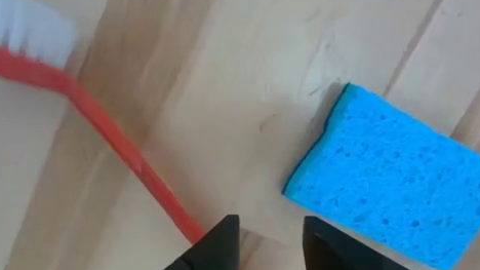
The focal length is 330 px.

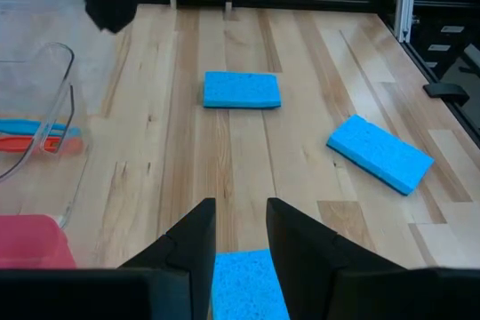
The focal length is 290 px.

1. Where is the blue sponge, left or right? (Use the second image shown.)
right
